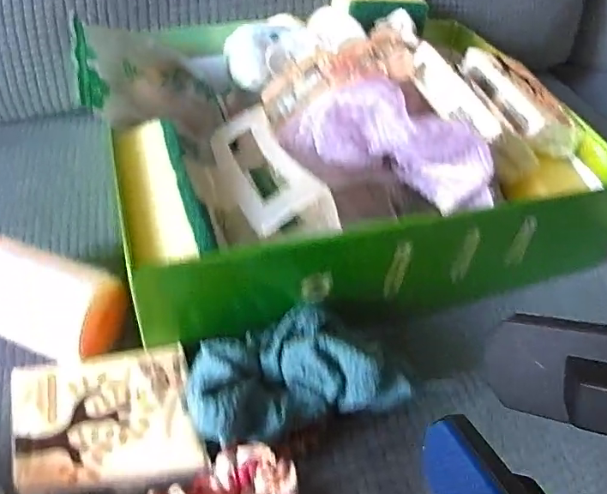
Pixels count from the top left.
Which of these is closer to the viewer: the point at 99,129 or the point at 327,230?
The point at 327,230.

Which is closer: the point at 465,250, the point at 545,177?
The point at 465,250.

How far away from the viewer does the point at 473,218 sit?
Approximately 21.5 centimeters.

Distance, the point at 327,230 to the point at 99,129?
Approximately 20.9 centimeters.

